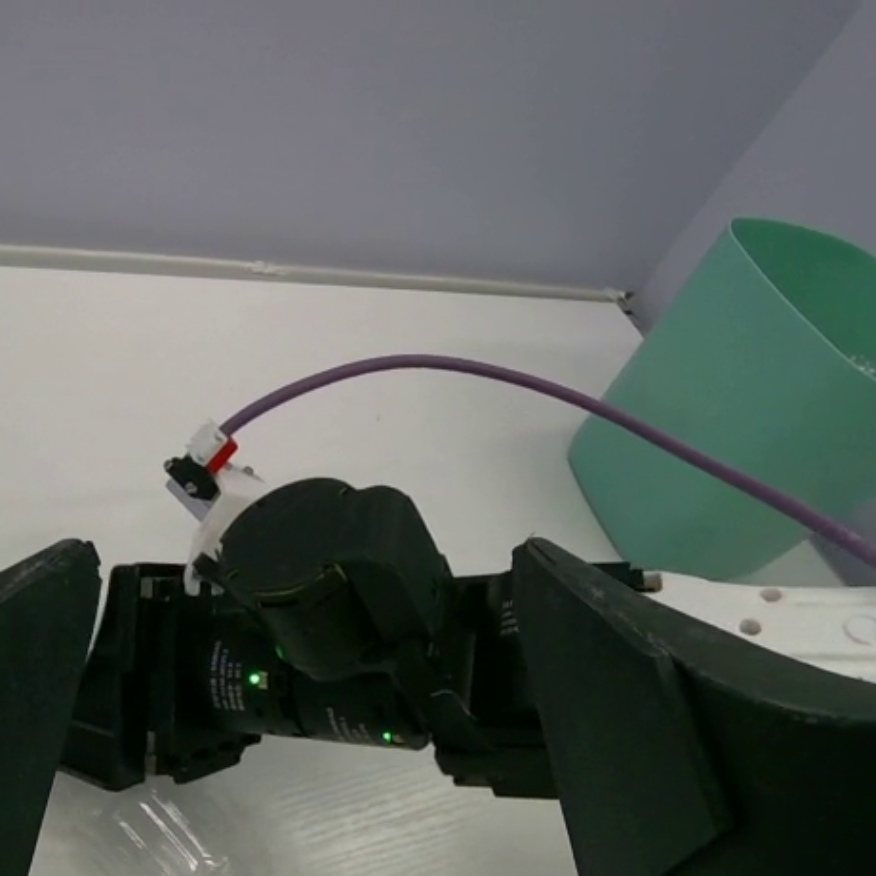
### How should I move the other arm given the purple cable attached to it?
Slowly, without snagging or pulling the cable

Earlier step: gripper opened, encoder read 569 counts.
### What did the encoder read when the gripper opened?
569 counts

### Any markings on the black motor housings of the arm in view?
Small white printed text

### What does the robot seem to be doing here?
Two arms seem to be working together over a white tabletop, possibly handling a clear plastic item.

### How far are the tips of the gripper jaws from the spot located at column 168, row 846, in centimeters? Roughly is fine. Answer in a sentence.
The spot located at column 168, row 846 lies roughly 33 cm from the fingertips.

